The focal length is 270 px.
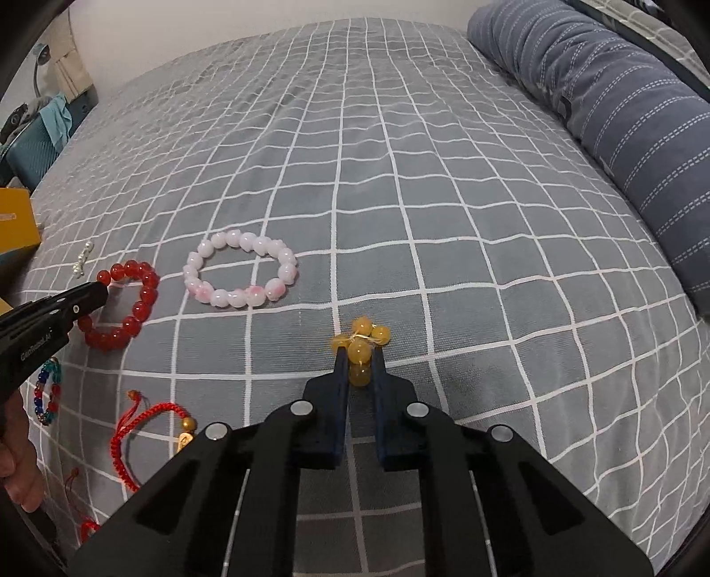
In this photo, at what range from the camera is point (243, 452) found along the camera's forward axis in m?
0.057

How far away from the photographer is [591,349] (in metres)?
0.125

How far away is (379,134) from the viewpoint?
256 mm

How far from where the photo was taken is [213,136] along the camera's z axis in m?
0.277

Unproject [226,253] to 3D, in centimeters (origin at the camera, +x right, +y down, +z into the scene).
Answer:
(-9.2, -2.4, 16.7)

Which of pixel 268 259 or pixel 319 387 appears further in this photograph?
pixel 268 259

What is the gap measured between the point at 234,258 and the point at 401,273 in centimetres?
10.8

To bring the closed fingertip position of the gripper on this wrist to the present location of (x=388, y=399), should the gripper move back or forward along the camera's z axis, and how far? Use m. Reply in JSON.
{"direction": "back", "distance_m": 0.051}

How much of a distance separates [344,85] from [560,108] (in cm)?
38.5

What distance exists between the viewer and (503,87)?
394 mm

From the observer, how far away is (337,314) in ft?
0.477

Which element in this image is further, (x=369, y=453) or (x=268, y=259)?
(x=268, y=259)

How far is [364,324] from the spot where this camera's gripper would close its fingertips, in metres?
0.021

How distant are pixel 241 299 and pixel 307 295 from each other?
38 millimetres

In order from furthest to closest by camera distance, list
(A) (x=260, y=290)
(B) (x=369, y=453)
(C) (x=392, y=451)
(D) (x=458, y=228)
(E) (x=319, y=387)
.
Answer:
1. (D) (x=458, y=228)
2. (A) (x=260, y=290)
3. (B) (x=369, y=453)
4. (E) (x=319, y=387)
5. (C) (x=392, y=451)

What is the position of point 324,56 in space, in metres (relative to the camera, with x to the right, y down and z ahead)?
(-0.087, -0.531, 0.451)

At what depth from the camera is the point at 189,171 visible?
0.767 feet

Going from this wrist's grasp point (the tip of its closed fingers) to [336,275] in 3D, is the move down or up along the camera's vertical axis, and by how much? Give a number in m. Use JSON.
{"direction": "up", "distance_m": 0.044}

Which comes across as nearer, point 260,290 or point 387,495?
point 387,495

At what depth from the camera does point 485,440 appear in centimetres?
6.0

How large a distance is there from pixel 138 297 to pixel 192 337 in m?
0.071

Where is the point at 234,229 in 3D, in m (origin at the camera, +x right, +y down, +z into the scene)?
(-0.093, -0.044, 0.180)

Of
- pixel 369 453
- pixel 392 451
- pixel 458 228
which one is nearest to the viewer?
pixel 392 451

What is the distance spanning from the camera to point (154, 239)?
7.09 inches

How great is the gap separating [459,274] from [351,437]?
0.110 meters

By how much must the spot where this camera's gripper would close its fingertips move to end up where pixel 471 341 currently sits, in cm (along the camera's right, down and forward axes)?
(5.7, -0.9, 0.7)

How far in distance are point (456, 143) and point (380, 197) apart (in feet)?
0.435
